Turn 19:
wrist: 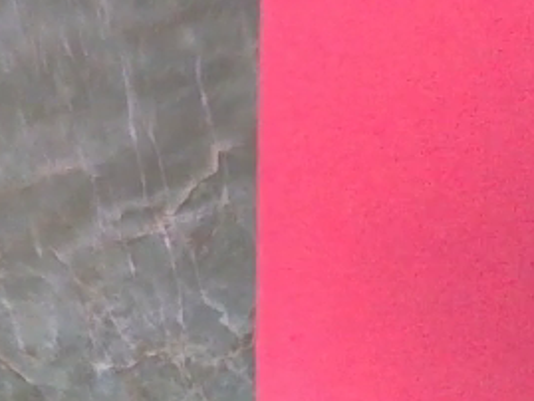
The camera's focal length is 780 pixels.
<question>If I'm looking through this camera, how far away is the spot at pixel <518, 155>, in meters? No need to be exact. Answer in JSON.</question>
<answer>{"estimate_m": 0.14}</answer>
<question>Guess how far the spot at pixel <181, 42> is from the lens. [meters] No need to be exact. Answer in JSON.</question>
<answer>{"estimate_m": 0.18}</answer>
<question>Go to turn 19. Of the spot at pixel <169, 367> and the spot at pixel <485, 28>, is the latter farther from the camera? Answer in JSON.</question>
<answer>{"estimate": false}</answer>
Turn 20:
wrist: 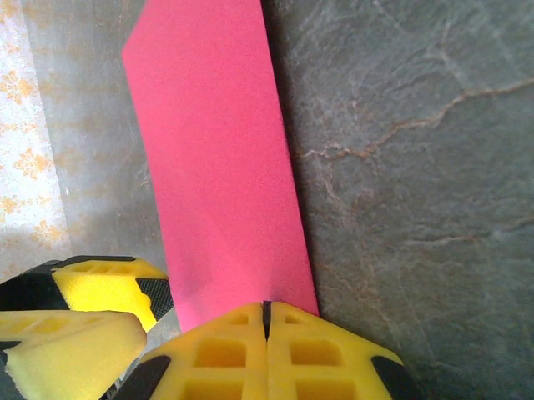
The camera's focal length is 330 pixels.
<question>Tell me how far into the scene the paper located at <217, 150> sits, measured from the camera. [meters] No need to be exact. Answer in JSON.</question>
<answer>{"estimate_m": 0.10}</answer>
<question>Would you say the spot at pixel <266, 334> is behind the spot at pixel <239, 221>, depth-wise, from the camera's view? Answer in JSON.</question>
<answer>{"estimate": false}</answer>
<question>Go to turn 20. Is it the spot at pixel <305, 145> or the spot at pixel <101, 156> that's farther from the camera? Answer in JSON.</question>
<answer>{"estimate": "spot at pixel <101, 156>"}</answer>
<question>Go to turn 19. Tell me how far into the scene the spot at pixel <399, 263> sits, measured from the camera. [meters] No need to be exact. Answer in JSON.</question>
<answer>{"estimate_m": 0.15}</answer>
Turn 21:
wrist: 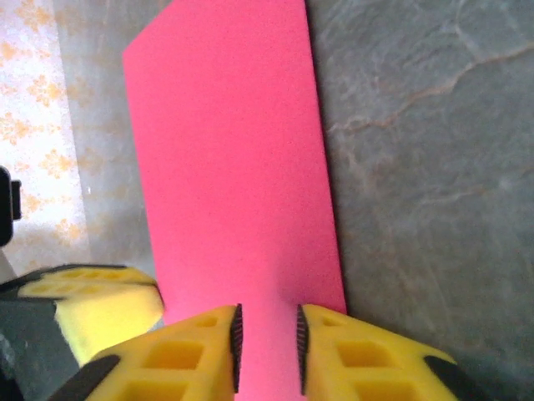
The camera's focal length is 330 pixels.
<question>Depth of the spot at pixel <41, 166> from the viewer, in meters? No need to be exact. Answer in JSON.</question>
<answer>{"estimate_m": 0.63}</answer>
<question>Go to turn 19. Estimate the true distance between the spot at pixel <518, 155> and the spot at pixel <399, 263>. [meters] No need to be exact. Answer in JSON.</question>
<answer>{"estimate_m": 0.03}</answer>
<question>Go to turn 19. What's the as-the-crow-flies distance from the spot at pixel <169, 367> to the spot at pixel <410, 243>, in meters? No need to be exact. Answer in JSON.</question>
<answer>{"estimate_m": 0.07}</answer>
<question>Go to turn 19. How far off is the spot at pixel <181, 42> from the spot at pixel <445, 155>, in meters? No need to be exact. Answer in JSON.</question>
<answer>{"estimate_m": 0.07}</answer>
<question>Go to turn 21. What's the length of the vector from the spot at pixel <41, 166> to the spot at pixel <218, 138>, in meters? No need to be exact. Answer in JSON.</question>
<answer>{"estimate_m": 0.67}</answer>
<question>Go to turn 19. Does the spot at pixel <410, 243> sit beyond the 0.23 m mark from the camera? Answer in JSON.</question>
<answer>{"estimate": false}</answer>
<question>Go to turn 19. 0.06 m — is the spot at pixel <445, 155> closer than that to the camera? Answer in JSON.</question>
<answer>{"estimate": false}</answer>
